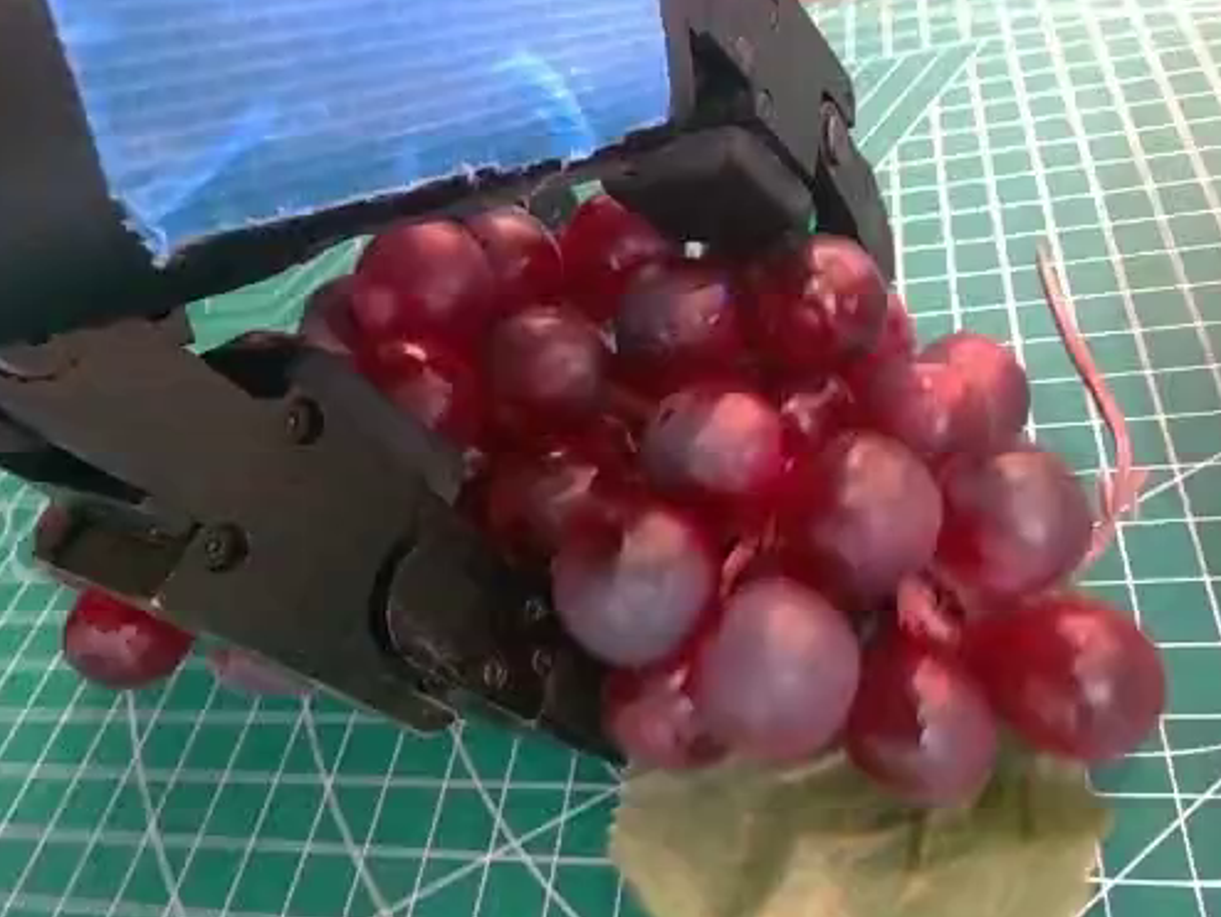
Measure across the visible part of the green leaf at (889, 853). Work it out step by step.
Actual size ≈ 6.3 cm
Endpoints: (611, 853), (1096, 853)
Size in the image = 1096 - 611 = 485 px
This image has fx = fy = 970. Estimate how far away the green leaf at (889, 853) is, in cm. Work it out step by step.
Depth = focal length × actual size / size in the image = 970 × 6.3 / 485 = 12.6 cm
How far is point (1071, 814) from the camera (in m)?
0.119
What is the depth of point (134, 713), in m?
0.175
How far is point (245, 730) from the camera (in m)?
0.166
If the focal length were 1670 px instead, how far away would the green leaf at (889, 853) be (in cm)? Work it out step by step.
Depth = focal length × actual size / size in the image = 1670 × 6.3 / 485 = 21.7 cm
